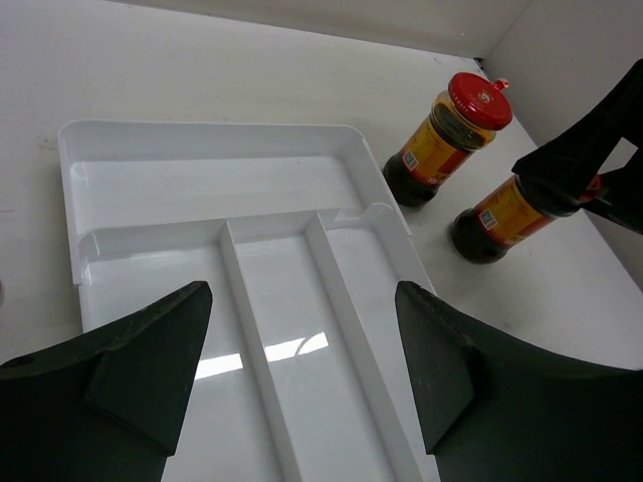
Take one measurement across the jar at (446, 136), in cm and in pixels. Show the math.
Actual span ≈ 5.4 cm
Opposite edges: (427, 117), (467, 157)
Span in pixels = √((467 − 427)² + (157 − 117)²) = 57 px
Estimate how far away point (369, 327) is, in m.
0.338
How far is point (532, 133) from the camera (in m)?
0.695
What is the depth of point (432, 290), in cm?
34.2
